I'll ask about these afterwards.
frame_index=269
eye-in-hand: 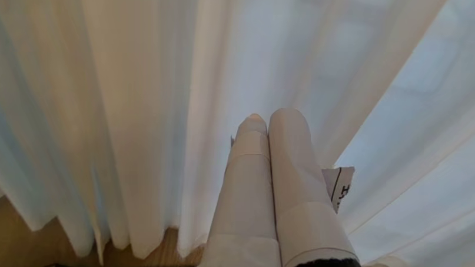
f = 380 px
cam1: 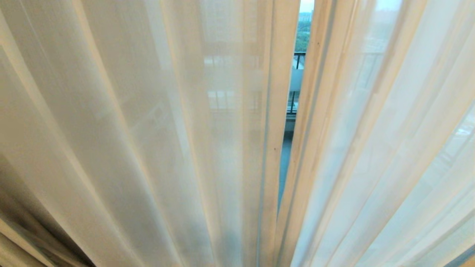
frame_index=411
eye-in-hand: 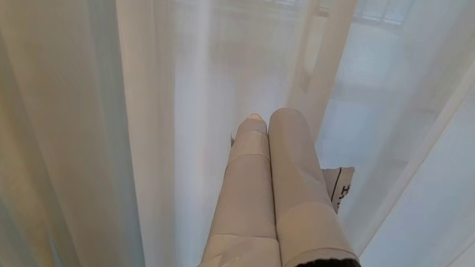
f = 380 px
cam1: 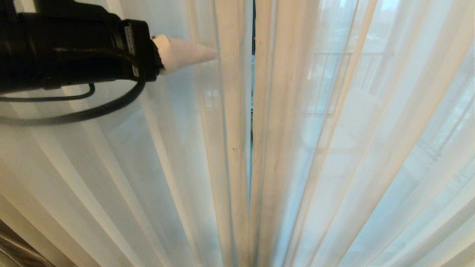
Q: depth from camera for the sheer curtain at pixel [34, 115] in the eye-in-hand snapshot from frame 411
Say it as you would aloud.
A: five hundred eight millimetres
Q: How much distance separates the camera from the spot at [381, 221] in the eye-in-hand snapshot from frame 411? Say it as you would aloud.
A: six hundred seven millimetres
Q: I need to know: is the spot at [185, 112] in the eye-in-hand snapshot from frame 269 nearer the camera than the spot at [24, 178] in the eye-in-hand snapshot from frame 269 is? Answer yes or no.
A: yes
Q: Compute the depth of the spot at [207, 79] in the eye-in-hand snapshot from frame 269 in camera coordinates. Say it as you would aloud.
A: five hundred forty-seven millimetres
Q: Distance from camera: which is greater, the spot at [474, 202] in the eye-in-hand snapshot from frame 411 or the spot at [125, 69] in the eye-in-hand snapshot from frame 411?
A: the spot at [474, 202] in the eye-in-hand snapshot from frame 411
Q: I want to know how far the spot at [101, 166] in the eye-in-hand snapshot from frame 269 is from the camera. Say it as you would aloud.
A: seven hundred six millimetres
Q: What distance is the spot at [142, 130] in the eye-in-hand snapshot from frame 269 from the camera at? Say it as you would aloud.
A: six hundred twenty-nine millimetres
